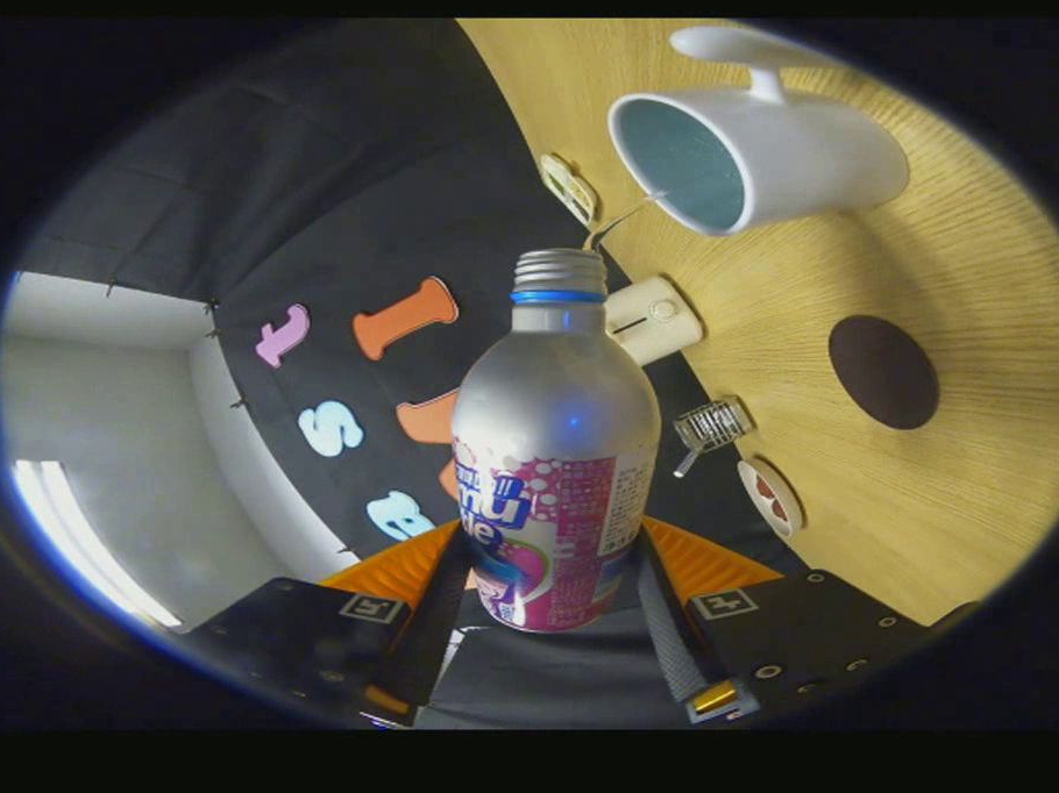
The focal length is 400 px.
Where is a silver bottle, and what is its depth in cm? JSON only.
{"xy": [555, 422], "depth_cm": 9.5}
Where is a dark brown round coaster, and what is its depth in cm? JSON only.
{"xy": [871, 364], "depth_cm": 14.9}
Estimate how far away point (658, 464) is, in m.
0.80
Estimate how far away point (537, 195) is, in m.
0.78
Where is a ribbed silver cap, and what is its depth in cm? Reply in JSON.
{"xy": [560, 268], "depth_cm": 10.0}
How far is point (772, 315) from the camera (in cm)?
25.3
